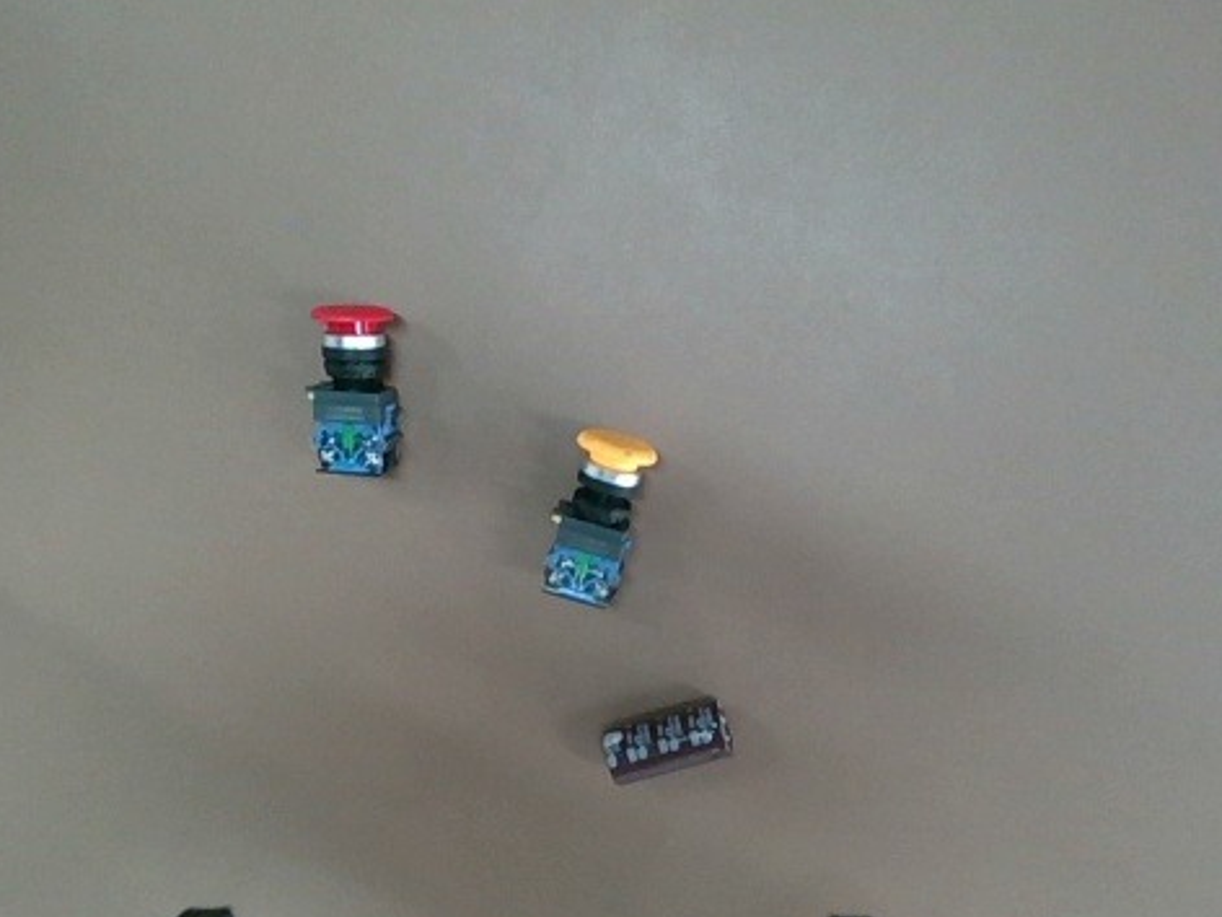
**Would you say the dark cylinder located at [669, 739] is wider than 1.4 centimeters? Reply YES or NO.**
YES

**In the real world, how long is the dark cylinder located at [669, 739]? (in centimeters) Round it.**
close to 6 centimeters

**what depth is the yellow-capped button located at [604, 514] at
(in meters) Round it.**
The depth is 0.47 meters.

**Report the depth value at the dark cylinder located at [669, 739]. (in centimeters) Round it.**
About 50 centimeters from the camera.

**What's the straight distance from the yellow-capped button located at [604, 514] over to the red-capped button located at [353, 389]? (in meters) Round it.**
About 0.13 meters.

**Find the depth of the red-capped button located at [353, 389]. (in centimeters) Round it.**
Its depth is about 47 centimeters.

